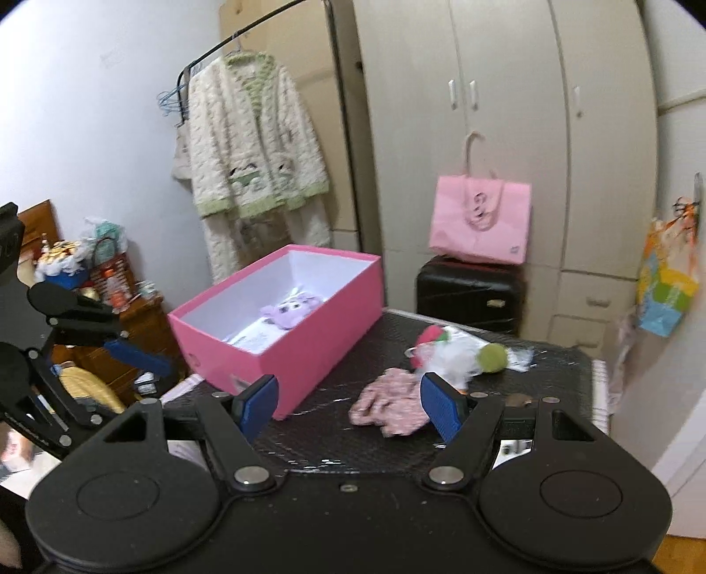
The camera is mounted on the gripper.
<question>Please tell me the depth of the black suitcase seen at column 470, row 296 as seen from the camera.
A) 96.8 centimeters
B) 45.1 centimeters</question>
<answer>A</answer>
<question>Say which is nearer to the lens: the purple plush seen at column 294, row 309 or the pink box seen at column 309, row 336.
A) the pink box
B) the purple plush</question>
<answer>A</answer>
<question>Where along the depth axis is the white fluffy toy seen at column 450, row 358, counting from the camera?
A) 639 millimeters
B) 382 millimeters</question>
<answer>B</answer>
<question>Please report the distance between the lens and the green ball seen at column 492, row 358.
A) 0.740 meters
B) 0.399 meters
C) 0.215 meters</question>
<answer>B</answer>
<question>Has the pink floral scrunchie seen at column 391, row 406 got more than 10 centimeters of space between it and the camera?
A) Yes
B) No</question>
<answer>A</answer>
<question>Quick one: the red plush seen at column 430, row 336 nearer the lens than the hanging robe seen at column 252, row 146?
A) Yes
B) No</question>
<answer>A</answer>
